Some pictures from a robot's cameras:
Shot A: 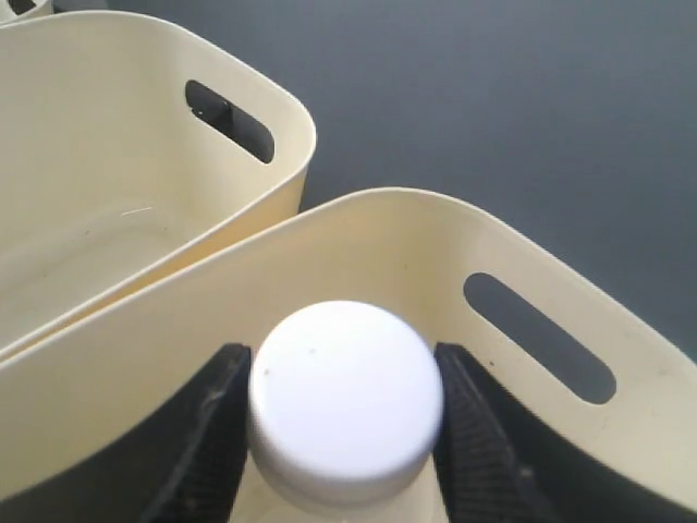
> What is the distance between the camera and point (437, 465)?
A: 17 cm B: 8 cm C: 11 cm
C: 11 cm
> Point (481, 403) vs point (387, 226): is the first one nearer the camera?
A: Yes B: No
A: Yes
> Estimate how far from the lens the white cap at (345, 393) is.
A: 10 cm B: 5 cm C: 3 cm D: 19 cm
A: 10 cm
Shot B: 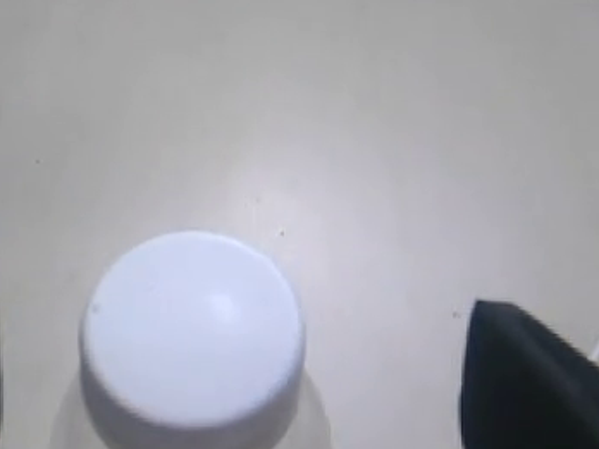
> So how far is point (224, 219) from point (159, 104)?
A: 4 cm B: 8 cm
B: 8 cm
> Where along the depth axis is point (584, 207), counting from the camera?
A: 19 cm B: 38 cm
B: 38 cm
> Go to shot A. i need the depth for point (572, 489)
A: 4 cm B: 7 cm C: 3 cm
B: 7 cm
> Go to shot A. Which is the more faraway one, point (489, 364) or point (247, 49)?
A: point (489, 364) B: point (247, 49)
B: point (247, 49)
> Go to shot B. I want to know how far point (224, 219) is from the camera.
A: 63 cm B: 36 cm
B: 36 cm
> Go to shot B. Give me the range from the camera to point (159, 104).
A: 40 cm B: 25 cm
A: 40 cm
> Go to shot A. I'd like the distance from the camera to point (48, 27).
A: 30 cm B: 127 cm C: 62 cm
A: 30 cm
